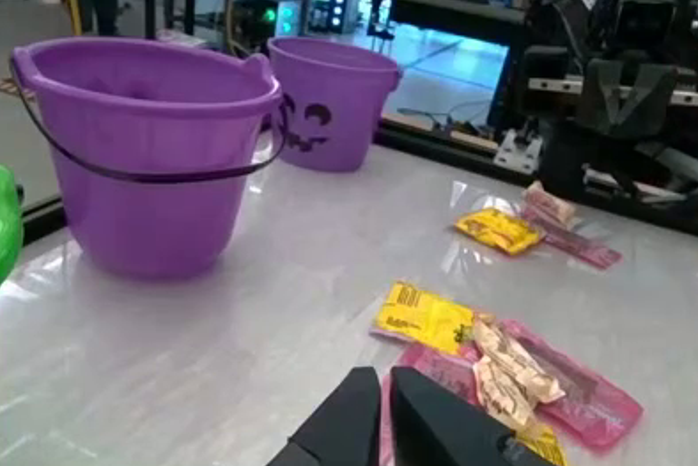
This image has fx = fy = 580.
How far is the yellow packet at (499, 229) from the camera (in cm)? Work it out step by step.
Actual size ~ 7.0 cm
Edge pixels: (466, 215), (531, 243)
Size in the image = sqrt((531 - 466)**2 + (243 - 215)**2) = 71 px
Distance from the camera = focal length * actual size / size in the image = 580 * 7.0 / 71 = 57.2 cm
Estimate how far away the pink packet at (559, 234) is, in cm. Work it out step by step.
Actual size ~ 10.7 cm
Edge pixels: (521, 214), (611, 263)
Size in the image = sqrt((611 - 521)**2 + (263 - 214)**2) = 102 px
Distance from the camera = focal length * actual size / size in the image = 580 * 10.7 / 102 = 60.8 cm
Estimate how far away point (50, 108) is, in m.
0.320
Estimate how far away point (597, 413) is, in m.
0.357
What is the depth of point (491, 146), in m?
0.794
